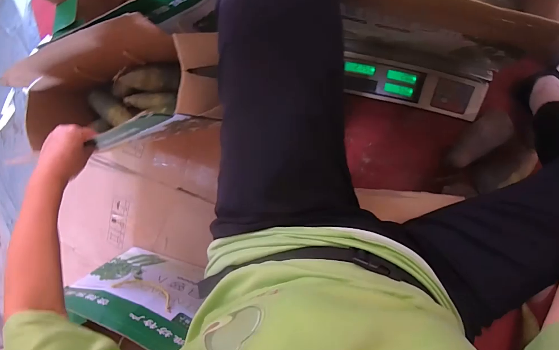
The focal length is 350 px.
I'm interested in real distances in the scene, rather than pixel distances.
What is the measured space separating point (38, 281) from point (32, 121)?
0.44 meters

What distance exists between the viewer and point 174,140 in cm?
77.7

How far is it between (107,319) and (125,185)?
0.42 m

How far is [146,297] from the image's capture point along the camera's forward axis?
565 mm

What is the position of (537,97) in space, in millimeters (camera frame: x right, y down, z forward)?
(480, -152, 497)

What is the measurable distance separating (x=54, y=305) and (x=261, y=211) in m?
0.25

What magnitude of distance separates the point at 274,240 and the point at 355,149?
0.42 metres

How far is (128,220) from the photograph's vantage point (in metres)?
0.83

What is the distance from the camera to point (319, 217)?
0.40 meters

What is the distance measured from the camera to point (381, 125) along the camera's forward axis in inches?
27.38

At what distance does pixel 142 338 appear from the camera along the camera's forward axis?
0.46m

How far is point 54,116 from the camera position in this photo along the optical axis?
0.61 m

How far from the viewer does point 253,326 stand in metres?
0.23

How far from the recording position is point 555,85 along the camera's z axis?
18.59 inches

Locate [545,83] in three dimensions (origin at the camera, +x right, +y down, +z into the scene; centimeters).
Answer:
(50.6, -18.3, 49.6)

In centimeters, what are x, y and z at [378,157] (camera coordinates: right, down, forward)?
(21.0, -3.8, 71.5)
